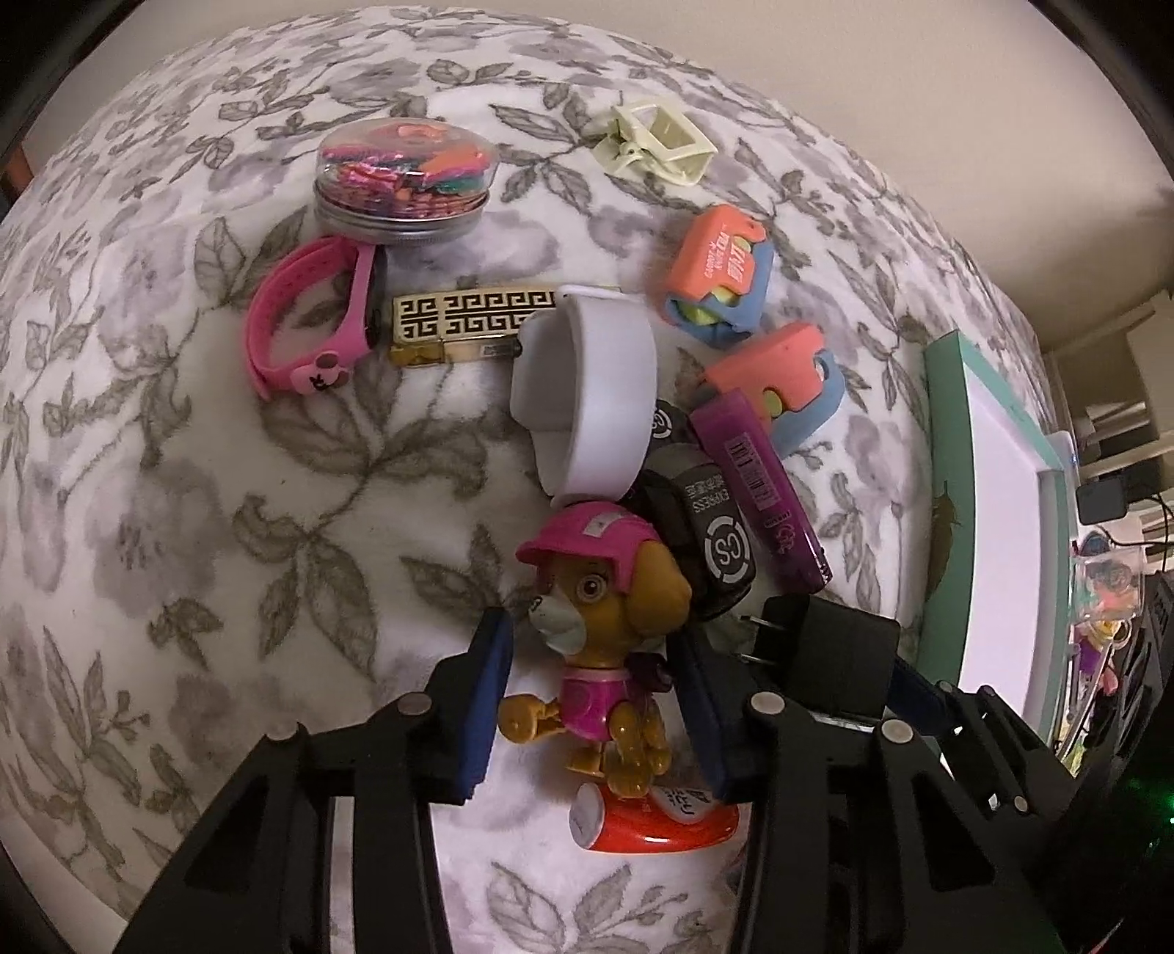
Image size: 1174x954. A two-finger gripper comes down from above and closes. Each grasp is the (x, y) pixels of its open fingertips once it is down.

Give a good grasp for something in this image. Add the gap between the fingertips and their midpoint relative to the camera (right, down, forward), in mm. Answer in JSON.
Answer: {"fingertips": [[653, 239], [777, 313]], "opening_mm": 64, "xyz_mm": [57, -99, 171]}

